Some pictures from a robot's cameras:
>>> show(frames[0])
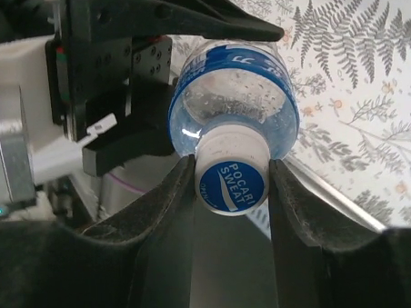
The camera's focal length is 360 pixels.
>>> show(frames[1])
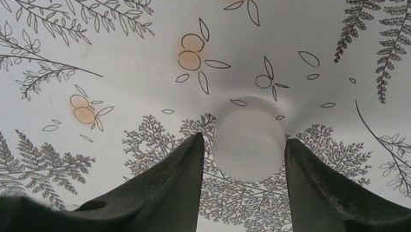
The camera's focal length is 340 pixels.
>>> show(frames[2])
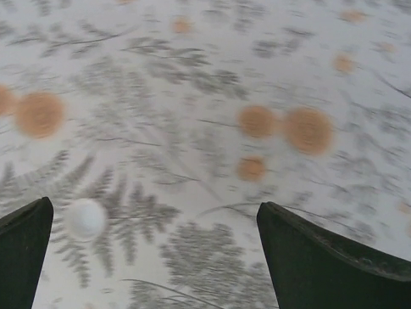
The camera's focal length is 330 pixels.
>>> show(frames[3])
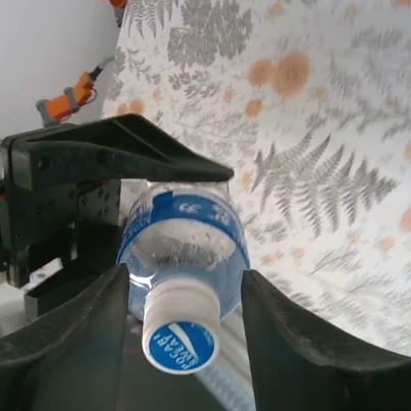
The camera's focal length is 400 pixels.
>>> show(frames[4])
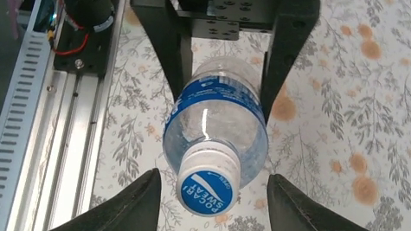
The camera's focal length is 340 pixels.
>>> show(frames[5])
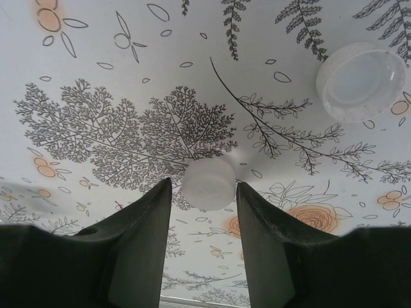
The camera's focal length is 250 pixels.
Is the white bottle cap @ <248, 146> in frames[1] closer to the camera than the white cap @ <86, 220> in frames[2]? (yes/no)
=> yes
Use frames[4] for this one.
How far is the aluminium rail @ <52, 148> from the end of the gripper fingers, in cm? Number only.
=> 35.6
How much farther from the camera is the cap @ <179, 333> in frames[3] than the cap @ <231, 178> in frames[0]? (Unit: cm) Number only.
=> 2.6
